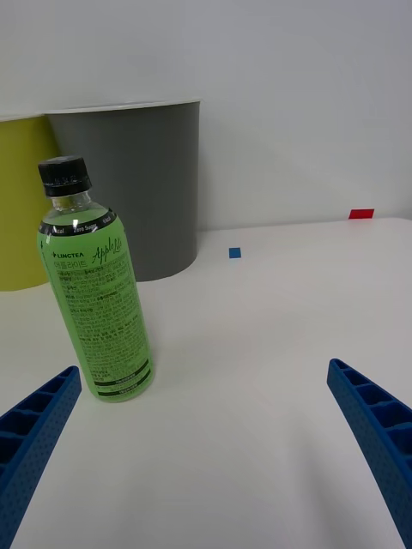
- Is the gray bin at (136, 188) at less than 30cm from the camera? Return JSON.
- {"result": false}
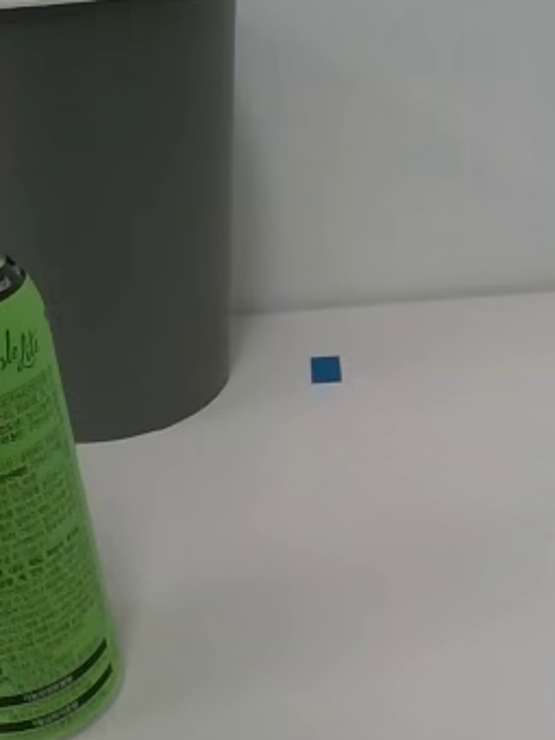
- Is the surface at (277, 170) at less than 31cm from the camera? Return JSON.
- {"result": false}
